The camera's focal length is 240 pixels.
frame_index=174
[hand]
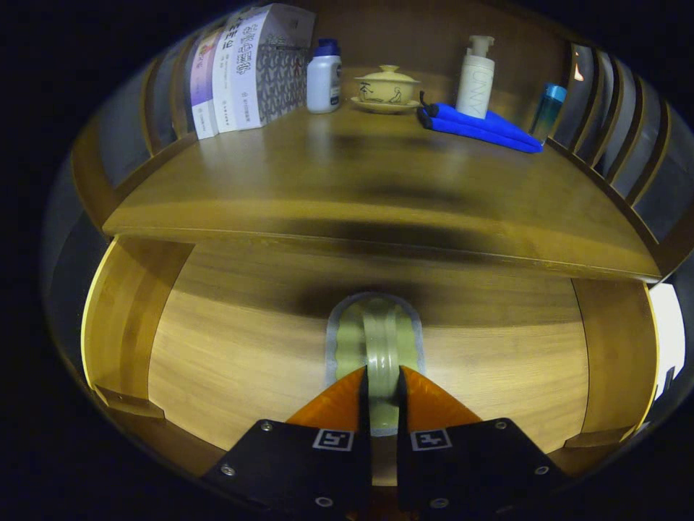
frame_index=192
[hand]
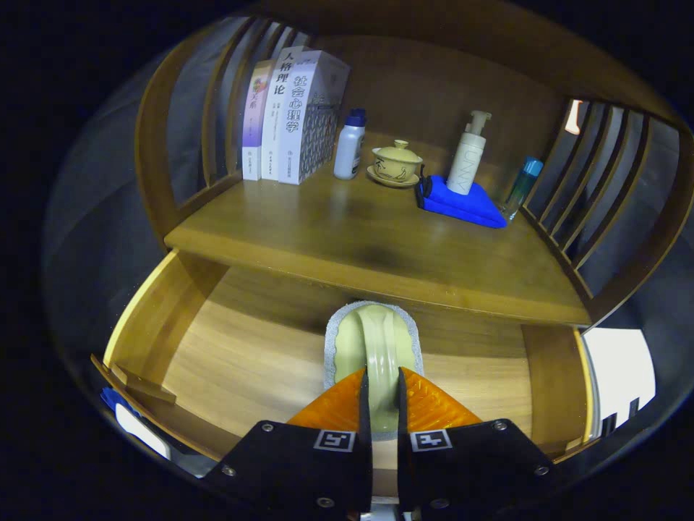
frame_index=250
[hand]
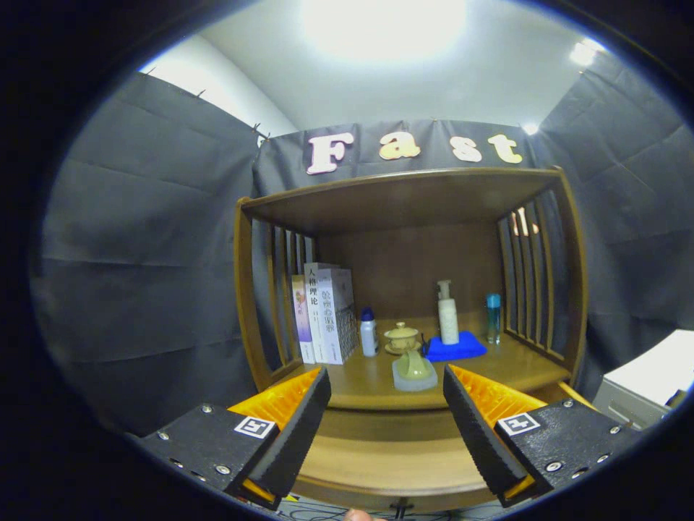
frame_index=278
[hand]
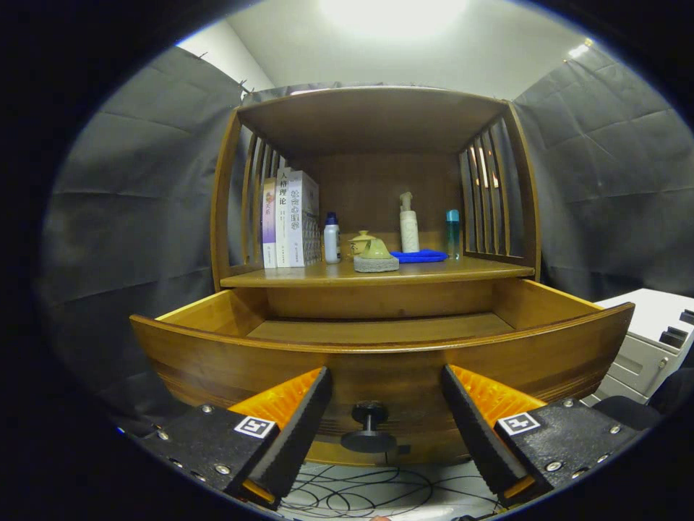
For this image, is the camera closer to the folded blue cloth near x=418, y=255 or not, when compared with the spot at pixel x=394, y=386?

No

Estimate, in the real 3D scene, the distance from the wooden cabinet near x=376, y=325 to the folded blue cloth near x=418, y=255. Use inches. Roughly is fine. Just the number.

8

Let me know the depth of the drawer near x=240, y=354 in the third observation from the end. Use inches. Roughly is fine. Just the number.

10

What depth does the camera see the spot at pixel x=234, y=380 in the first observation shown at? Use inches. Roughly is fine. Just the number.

6

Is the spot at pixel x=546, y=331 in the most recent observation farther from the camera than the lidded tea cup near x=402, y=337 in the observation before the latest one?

No

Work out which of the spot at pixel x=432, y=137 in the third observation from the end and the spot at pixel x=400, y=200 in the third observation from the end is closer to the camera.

spot at pixel x=400, y=200 in the third observation from the end

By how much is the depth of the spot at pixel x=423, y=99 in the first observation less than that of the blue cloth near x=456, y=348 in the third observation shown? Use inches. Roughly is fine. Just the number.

6

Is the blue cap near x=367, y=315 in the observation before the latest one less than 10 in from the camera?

No

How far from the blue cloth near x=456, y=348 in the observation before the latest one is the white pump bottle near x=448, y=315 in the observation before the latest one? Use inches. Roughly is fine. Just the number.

4

